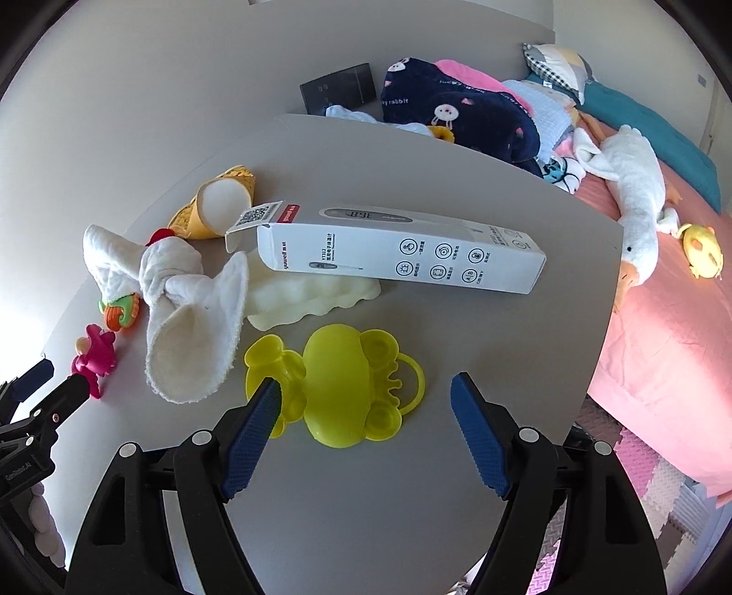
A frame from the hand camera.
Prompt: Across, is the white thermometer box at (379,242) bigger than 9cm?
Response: No

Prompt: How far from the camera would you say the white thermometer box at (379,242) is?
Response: Around 0.125m.

